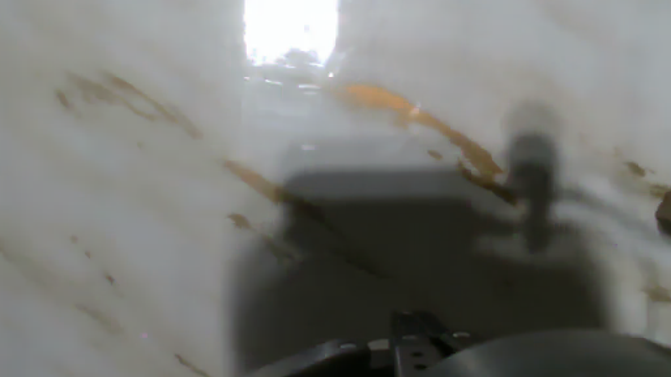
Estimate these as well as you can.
Depth estimate for the spot at pixel (x=349, y=294), please. Reply in plain English. Answer: By my estimate, the spot at pixel (x=349, y=294) is 319 mm from the camera.
i need the depth for the spot at pixel (x=239, y=67)
Reply in plain English. Answer: From the viewpoint of this photo, the spot at pixel (x=239, y=67) is 298 mm away.
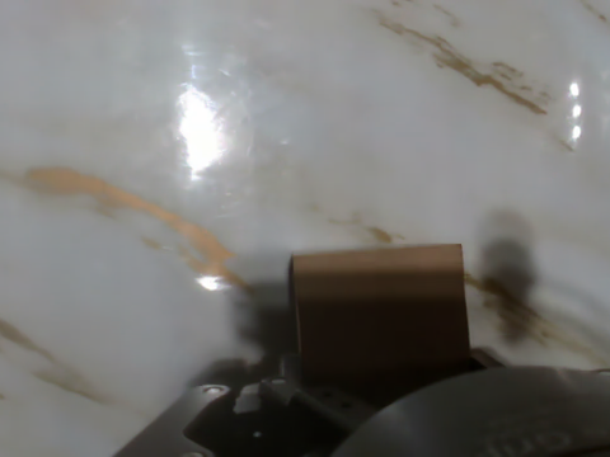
Depth estimate for the spot at pixel (x=365, y=117), please. Reply in plain English. Answer: By my estimate, the spot at pixel (x=365, y=117) is 260 mm from the camera.
i need the depth for the spot at pixel (x=493, y=316)
Reply in plain English. Answer: From the viewpoint of this photo, the spot at pixel (x=493, y=316) is 271 mm away.
